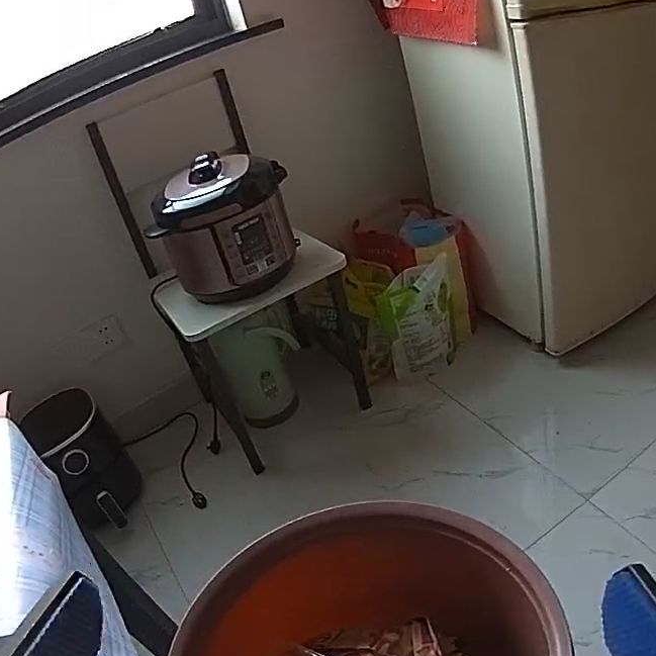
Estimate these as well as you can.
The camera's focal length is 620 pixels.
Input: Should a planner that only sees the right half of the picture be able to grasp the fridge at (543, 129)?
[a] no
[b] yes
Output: b
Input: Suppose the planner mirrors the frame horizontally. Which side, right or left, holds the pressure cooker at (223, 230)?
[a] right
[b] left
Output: a
